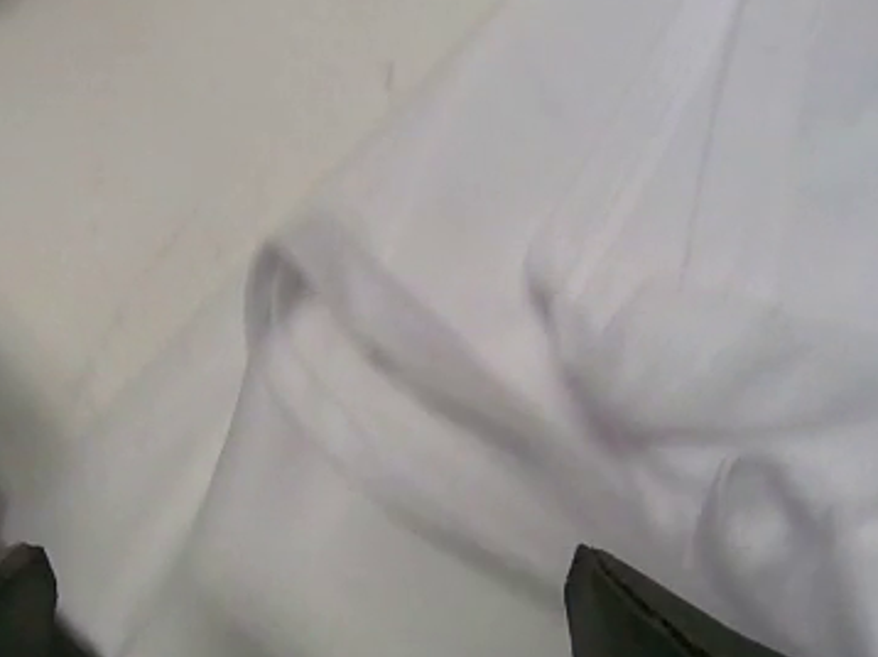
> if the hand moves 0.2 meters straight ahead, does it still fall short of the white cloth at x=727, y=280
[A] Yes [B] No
B
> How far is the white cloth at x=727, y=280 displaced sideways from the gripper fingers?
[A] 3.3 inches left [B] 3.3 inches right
B
